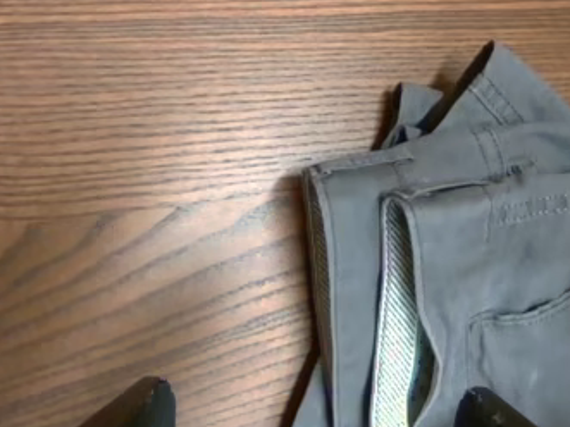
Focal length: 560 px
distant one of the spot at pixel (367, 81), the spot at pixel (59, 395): The spot at pixel (367, 81).
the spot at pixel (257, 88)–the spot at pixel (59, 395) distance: 16.9 cm.
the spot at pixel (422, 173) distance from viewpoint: 24.6 cm.
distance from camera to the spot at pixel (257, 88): 28.0 cm.
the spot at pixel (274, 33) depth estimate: 28.3 cm.
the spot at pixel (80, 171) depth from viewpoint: 26.0 cm.
